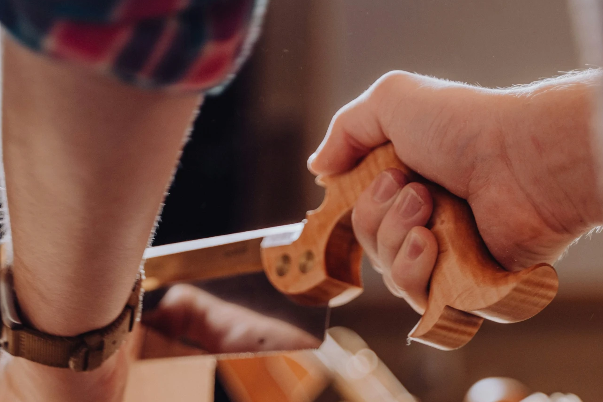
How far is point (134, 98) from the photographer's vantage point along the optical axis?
27cm

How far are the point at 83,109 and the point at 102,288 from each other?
0.13m

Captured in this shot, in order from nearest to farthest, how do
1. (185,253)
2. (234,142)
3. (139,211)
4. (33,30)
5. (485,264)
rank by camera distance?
1. (33,30)
2. (139,211)
3. (485,264)
4. (185,253)
5. (234,142)

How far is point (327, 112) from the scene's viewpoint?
0.62m

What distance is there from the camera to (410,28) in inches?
23.3

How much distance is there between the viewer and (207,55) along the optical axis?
26 cm

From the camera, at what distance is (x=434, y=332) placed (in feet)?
1.36

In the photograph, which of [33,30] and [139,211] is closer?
[33,30]

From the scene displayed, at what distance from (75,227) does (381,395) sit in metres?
0.75

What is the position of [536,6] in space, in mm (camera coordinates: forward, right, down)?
(671, 195, -161)

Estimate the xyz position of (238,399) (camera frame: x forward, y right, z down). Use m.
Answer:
(1.02, -0.08, 0.25)

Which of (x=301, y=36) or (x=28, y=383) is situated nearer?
(x=28, y=383)

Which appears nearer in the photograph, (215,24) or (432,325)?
(215,24)

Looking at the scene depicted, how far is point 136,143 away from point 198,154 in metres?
0.26

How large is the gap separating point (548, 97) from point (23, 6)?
0.32 meters

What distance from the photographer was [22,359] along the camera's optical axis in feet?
1.43

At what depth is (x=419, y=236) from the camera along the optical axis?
43 centimetres

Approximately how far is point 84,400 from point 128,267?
13 cm

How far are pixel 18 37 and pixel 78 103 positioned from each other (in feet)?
0.09

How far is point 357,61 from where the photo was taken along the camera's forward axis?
2.07ft

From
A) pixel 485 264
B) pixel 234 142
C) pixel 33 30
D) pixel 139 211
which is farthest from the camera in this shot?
pixel 234 142

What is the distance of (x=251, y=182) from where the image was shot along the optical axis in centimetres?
66

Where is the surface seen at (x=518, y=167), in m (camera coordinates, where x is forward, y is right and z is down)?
(0.46, 0.13, -0.02)
